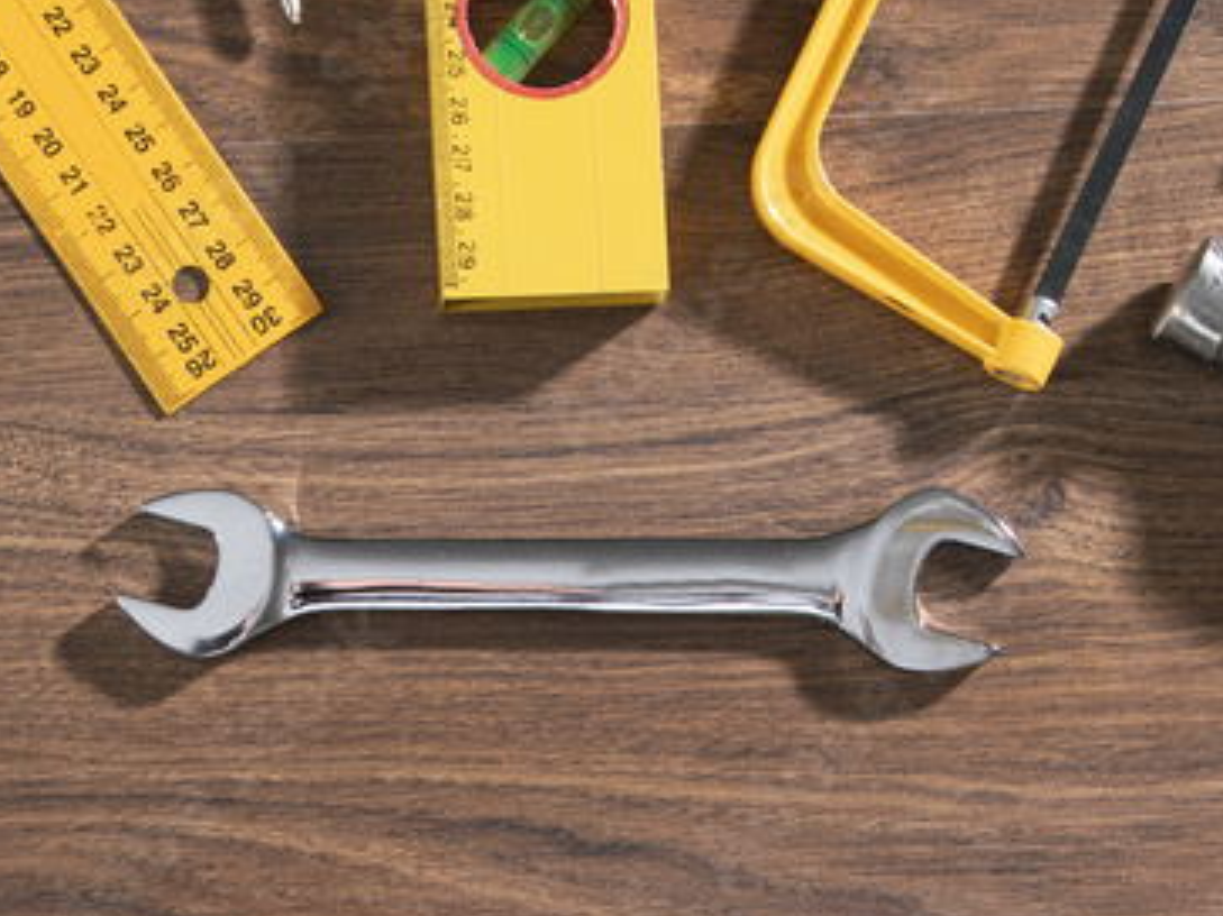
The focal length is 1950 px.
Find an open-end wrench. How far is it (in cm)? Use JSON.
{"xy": [581, 580], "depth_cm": 35.6}
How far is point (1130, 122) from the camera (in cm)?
36.1
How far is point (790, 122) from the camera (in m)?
0.358
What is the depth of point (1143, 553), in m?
0.368
